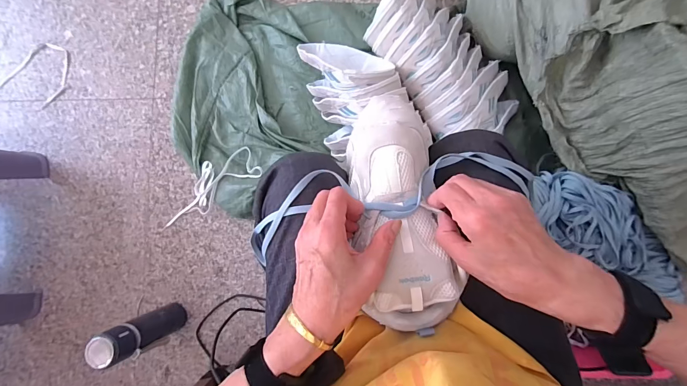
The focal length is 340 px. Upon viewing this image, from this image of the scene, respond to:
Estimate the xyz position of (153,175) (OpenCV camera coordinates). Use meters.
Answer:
(-0.477, -0.043, 0.851)

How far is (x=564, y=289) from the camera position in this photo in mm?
266

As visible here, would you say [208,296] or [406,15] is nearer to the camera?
[406,15]

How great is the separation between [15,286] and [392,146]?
0.99 m

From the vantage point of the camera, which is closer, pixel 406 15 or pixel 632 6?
pixel 632 6

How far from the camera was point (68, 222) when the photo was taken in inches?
32.95

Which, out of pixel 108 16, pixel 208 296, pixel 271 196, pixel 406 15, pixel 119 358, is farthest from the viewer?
pixel 108 16

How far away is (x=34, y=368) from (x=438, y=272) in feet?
3.21

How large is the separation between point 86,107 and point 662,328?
3.736ft

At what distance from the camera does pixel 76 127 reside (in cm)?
86.8

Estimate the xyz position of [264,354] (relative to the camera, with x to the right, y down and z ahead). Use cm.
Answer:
(-6.8, 13.8, 29.0)

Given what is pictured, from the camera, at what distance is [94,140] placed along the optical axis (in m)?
0.86

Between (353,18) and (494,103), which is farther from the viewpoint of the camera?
(353,18)

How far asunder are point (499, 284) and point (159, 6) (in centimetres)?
104.3

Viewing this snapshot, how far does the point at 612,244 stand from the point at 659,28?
0.36 meters

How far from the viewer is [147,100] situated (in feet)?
2.86

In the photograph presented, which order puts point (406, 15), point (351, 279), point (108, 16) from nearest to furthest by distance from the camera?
point (351, 279), point (406, 15), point (108, 16)

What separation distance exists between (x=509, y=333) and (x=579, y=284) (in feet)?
0.40

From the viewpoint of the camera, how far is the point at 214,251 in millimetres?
823

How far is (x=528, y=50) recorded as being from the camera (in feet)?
2.28

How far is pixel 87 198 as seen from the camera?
0.84m

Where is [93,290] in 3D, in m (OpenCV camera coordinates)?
(-0.600, 0.235, 0.815)

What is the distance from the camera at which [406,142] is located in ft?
1.19
